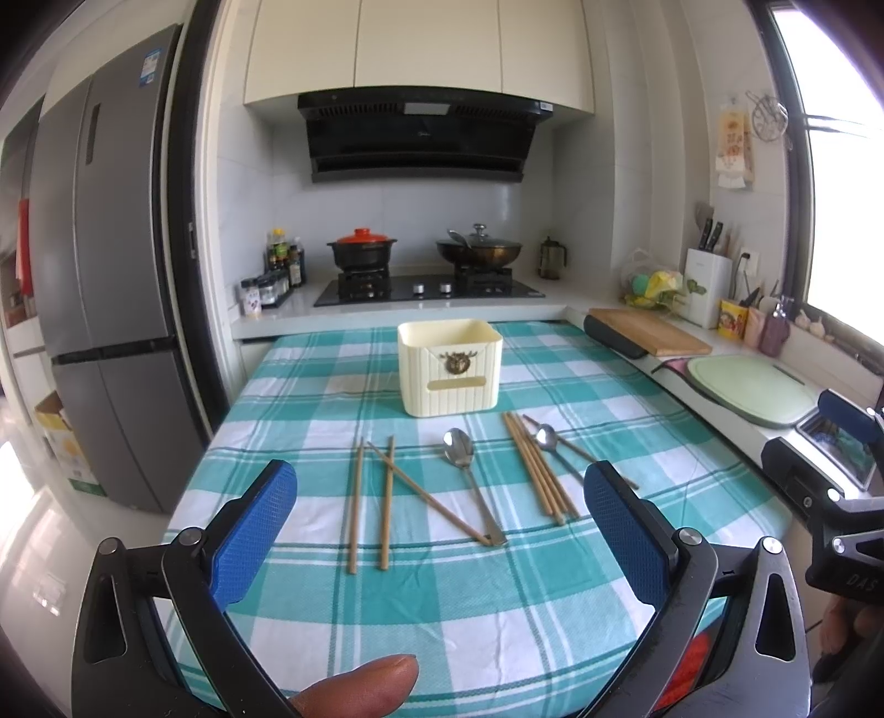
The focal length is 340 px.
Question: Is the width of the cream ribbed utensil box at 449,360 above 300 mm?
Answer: no

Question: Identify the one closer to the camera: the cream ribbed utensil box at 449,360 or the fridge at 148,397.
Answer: the cream ribbed utensil box

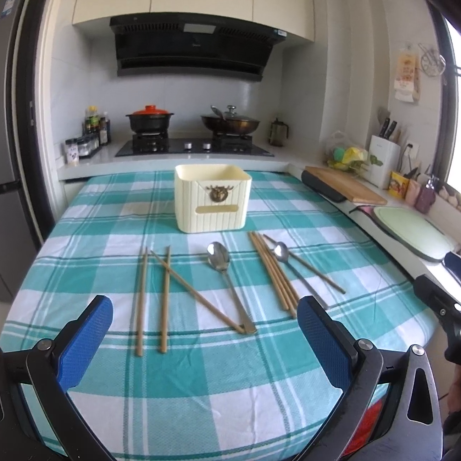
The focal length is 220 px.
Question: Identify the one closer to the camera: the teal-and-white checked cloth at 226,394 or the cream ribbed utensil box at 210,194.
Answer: the teal-and-white checked cloth

